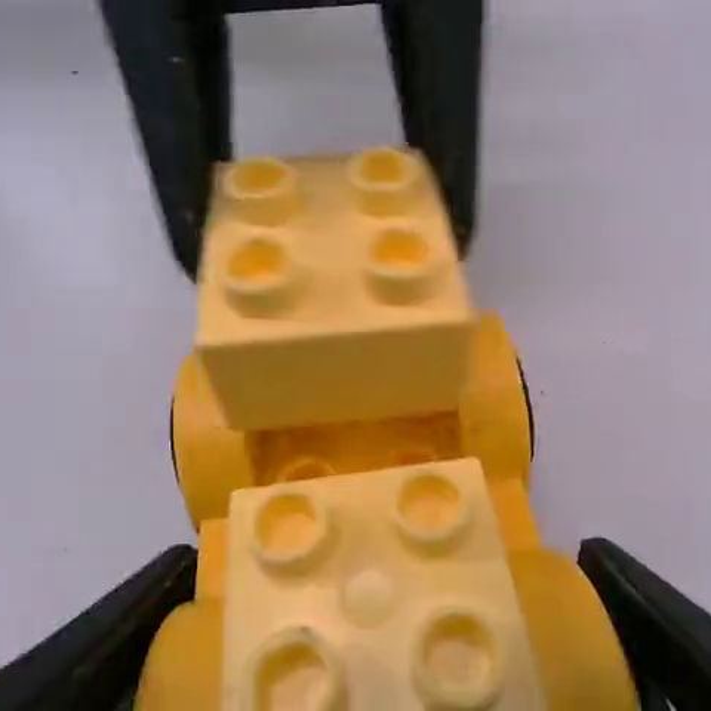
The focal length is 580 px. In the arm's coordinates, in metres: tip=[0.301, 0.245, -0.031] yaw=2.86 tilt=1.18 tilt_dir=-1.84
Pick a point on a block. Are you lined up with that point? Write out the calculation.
Block: pixel (372, 600)
Going straight down, the gripper lands at: (392, 575)
Offset right in the picture ≈ -0.001 m
Offset up in the picture ≈ -0.015 m
Picture right, in the arm's axes = (cos(yaw), sin(yaw)) = (cos(2.86), sin(2.86)) = (-0.961, 0.278)
Picture up, in the arm's axes = (-sin(yaw), cos(yaw)) = (-0.278, -0.961)
Move = offset right · picture right + offset up · picture up = -0.001 · (-0.961, 0.278) + (-0.015) · (-0.278, -0.961) = (0.005, 0.014) m
New position = tip + move = (0.301, 0.245) + (0.005, 0.014) = (0.306, 0.259) m
Length of the move = √(0.005² + 0.014²) = 0.015 m
Lined up (within 0.02 m)? 0.015 < 0.02, so yes
